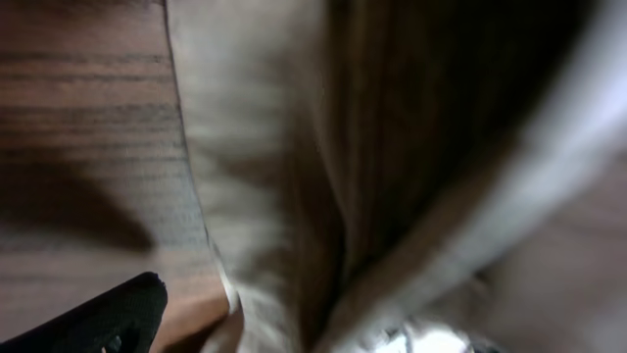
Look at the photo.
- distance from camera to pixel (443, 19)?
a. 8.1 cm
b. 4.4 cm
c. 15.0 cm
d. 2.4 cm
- a. 8.1 cm
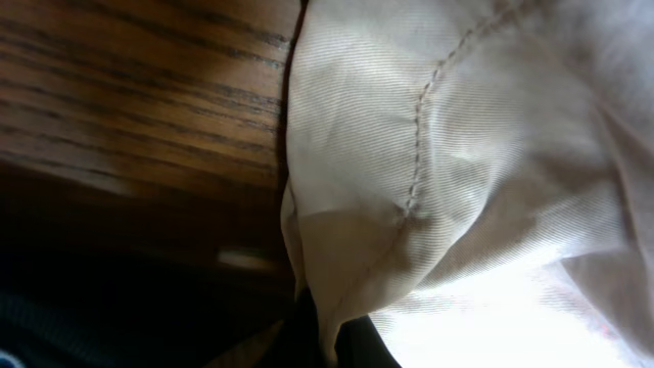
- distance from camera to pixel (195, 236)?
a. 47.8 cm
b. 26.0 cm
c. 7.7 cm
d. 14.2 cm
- c. 7.7 cm
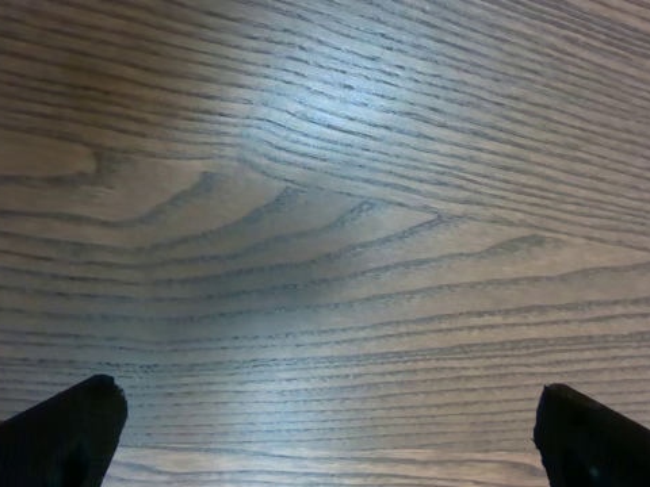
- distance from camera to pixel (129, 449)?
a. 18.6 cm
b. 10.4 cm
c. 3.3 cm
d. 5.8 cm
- a. 18.6 cm
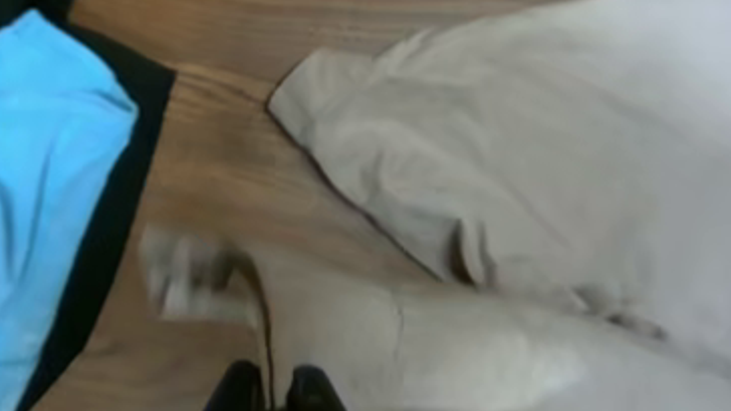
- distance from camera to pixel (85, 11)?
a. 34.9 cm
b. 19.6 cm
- a. 34.9 cm
